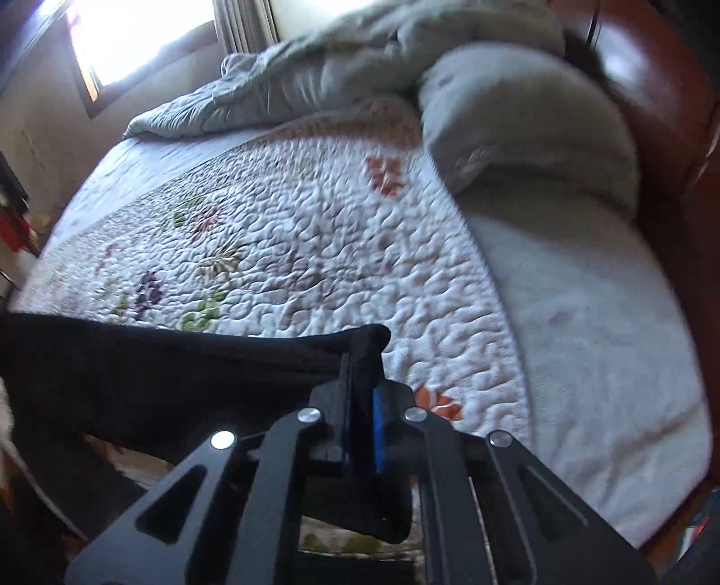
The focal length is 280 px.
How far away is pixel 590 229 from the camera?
0.295 meters

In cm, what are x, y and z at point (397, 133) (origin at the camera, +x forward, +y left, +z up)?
(40.1, -5.9, 26.8)

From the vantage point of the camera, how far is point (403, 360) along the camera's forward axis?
0.228 meters

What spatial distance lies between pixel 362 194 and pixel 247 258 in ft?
0.558

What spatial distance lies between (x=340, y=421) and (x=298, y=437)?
0.016m

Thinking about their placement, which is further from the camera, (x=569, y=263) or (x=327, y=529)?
(x=569, y=263)

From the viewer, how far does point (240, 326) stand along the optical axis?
26.5 centimetres

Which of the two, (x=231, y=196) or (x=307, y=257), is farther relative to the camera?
(x=231, y=196)

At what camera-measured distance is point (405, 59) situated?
34.3 centimetres

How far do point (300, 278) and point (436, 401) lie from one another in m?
0.183

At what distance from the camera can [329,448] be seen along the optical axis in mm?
72

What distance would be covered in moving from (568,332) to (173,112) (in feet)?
4.565

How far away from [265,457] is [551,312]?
292 millimetres

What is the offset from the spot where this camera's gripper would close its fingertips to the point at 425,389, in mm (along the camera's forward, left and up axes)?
(82, -50, -40)

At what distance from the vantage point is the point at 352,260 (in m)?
0.294

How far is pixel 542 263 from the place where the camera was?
0.912 ft

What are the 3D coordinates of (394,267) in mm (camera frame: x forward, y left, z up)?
(281, -33, 28)

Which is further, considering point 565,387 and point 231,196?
point 231,196

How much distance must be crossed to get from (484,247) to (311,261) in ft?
0.659

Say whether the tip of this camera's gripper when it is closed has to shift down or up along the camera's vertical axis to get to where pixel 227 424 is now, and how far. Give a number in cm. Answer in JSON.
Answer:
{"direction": "down", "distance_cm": 6.3}

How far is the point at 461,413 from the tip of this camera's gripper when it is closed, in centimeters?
11.6

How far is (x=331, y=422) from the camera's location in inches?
3.22

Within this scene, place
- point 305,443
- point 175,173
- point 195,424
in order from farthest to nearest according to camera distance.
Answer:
point 175,173 → point 195,424 → point 305,443

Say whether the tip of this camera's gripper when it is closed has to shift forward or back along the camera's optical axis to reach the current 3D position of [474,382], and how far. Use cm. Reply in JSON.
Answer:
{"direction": "forward", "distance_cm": 7.8}

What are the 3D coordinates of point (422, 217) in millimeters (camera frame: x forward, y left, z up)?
(311, -71, 91)

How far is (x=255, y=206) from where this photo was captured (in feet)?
1.225

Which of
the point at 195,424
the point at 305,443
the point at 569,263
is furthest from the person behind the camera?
the point at 569,263
